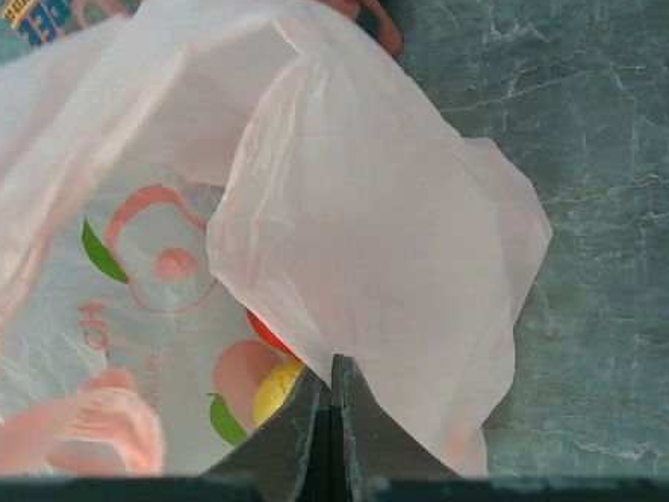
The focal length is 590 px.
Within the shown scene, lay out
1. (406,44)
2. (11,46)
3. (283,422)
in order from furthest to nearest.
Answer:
(11,46), (406,44), (283,422)

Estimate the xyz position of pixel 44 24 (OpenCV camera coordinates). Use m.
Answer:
(-0.206, -0.160, 0.429)

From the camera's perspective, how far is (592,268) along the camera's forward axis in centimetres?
32.1

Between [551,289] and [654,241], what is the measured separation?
0.059m

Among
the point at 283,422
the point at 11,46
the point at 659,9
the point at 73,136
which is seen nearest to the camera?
the point at 283,422

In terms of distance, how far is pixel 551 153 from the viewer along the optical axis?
32.2 centimetres

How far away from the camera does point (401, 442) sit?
0.090 meters

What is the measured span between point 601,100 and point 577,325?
0.122 m

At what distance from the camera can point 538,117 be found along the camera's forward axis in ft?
1.057

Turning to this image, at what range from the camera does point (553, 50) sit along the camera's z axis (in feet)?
1.025

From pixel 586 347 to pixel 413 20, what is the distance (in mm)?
212

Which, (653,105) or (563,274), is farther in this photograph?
(563,274)

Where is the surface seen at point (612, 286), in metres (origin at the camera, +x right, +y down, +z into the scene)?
(0.150, 0.019, 0.317)

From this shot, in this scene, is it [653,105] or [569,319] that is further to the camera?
[569,319]

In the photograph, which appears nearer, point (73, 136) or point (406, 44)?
point (73, 136)

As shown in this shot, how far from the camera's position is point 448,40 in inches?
13.40

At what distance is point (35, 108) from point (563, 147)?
0.836 feet

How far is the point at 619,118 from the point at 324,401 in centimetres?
25.7

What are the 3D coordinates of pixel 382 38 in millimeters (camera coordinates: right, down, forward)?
(27, -121, 344)

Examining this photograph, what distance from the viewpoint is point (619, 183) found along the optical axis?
30.7 centimetres

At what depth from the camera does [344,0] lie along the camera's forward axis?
32.0 cm

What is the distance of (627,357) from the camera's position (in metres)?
0.319

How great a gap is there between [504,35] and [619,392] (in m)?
0.207
